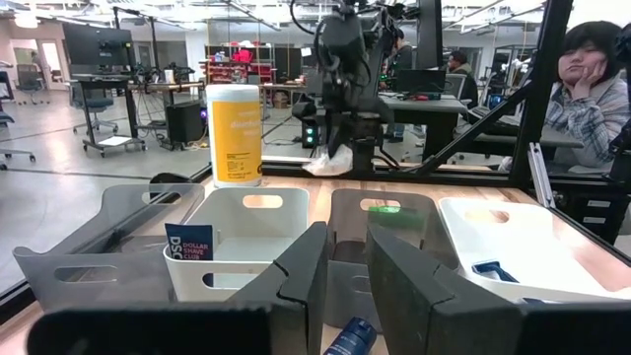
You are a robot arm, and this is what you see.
* **nearest to cam (the spot at pixel (404, 326)|the spot at pixel (52, 62)):** the spot at pixel (404, 326)
* **nearest to cam (the spot at pixel (25, 291)|the spot at pixel (116, 218)):** the spot at pixel (25, 291)
* **nearest to cam (the spot at pixel (379, 229)|the spot at pixel (361, 306)):** the spot at pixel (379, 229)
* **Euclidean distance the spot at pixel (52, 62) to the spot at pixel (25, 291):** 212.6 inches
